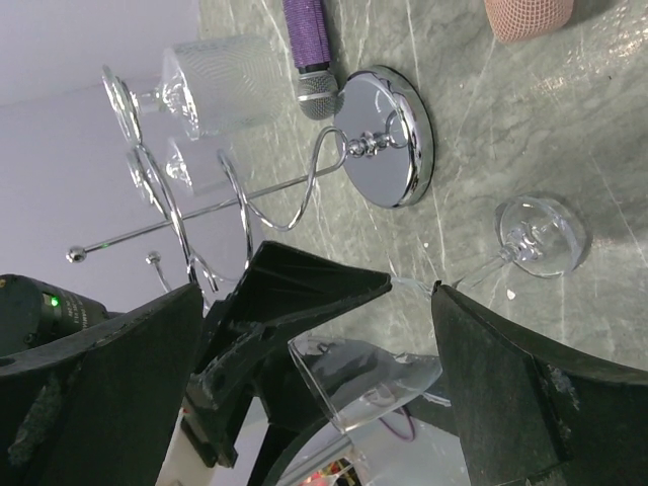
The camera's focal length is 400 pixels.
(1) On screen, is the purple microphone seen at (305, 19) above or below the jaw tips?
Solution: In the photo, the purple microphone seen at (305, 19) is above the jaw tips.
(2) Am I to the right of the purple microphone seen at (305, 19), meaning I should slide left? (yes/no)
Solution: Yes
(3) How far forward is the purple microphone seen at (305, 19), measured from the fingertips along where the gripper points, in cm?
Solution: Counting only the direction the gripper points, the purple microphone seen at (305, 19) is ahead of the jaw tips by 36.2 cm.
